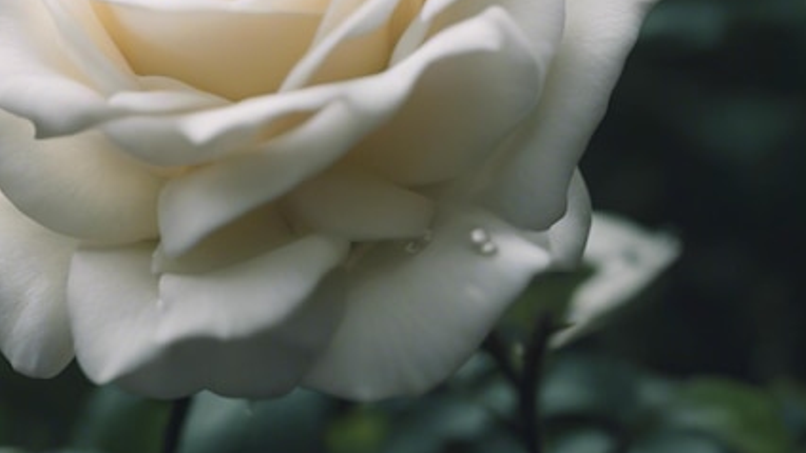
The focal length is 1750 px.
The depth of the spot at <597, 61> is 22.8cm.
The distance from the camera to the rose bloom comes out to 23.0cm.
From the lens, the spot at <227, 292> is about 21.5cm away.
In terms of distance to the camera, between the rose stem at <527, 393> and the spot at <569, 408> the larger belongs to the spot at <569, 408>.
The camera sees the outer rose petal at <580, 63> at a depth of 22.9cm.
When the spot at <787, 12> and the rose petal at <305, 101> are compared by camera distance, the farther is the spot at <787, 12>.
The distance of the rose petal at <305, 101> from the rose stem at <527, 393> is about 8.4cm.
